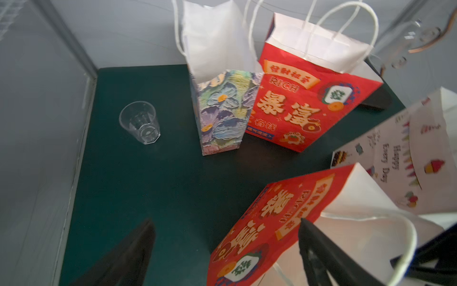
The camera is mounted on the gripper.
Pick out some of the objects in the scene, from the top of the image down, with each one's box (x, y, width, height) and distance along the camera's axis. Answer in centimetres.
white birthday gift bag: [172, 0, 91, 155], 24.7 cm
red paper gift bag: [246, 2, 136, 150], 28.8 cm
floral paper gift bag: [192, 70, 71, 85], 30.1 cm
black object: [360, 84, 32, 26], 60.4 cm
clear plastic cup: [119, 101, 41, 44], 44.2 cm

